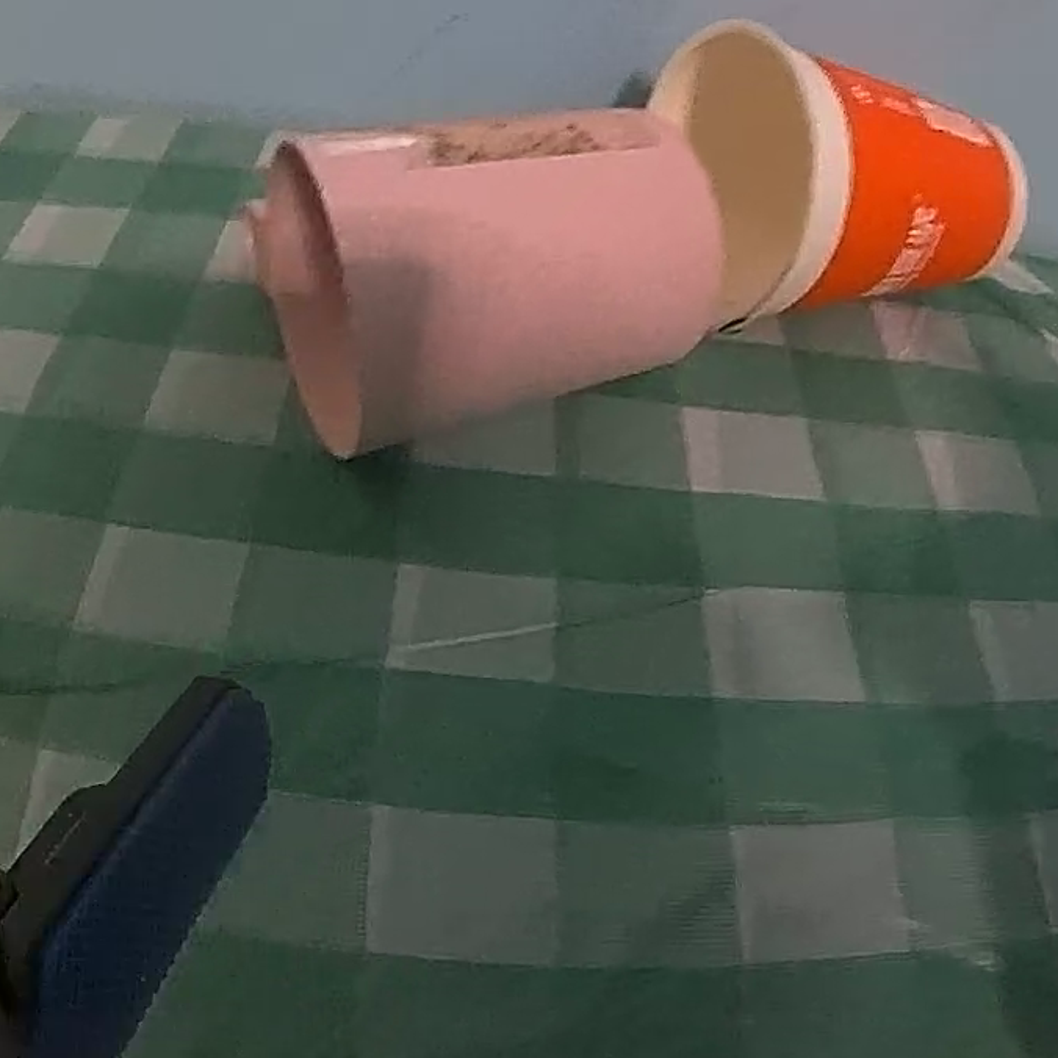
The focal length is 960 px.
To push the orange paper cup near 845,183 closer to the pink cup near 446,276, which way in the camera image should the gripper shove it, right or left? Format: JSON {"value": "left"}
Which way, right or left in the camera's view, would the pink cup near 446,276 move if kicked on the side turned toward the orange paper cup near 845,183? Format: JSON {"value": "left"}
